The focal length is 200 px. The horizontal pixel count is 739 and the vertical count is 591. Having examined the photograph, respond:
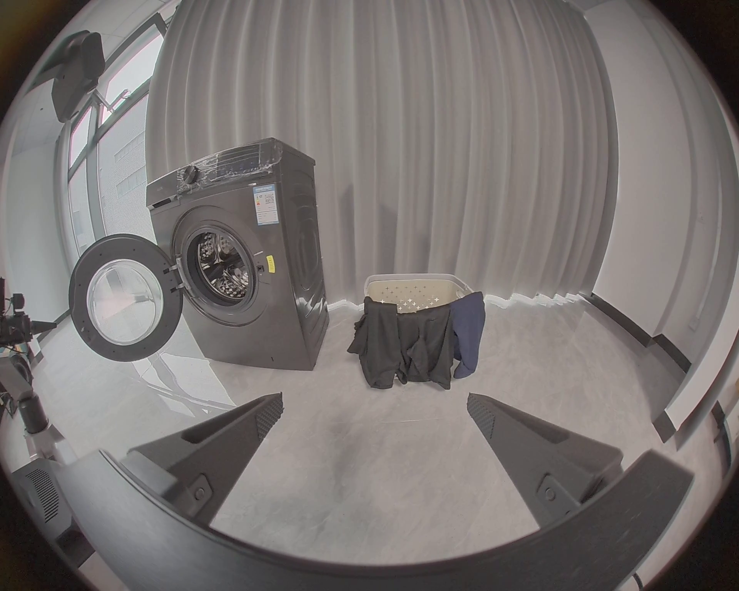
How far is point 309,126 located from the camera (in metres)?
0.77

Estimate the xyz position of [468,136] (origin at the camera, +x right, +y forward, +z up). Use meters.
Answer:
(0.509, 0.795, 0.820)

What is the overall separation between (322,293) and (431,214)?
692 mm

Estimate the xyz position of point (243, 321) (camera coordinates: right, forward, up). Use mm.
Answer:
(-472, 674, -97)

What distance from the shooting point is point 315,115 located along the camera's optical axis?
75.7 centimetres

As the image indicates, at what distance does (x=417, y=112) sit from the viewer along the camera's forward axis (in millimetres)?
765

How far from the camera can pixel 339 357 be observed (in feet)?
2.89

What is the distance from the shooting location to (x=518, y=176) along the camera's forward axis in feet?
2.99

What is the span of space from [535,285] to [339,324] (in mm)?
1385

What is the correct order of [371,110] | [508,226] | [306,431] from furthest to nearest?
1. [508,226]
2. [371,110]
3. [306,431]

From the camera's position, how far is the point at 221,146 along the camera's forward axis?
78.5cm

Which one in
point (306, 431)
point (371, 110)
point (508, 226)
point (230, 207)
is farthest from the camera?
point (508, 226)

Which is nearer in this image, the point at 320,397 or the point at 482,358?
the point at 320,397

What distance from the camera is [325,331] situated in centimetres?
100.9

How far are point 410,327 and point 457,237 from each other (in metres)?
0.73

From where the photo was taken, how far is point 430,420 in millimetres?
590

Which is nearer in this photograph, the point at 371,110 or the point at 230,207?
the point at 230,207

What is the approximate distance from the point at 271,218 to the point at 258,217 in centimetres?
4.3

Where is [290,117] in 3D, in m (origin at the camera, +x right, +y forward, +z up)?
(-0.401, 0.764, 0.904)

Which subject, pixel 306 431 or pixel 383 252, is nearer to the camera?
pixel 306 431

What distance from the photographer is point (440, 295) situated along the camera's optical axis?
84.1 centimetres

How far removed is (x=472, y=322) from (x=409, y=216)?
69.1 centimetres

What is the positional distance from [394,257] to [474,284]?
0.57m
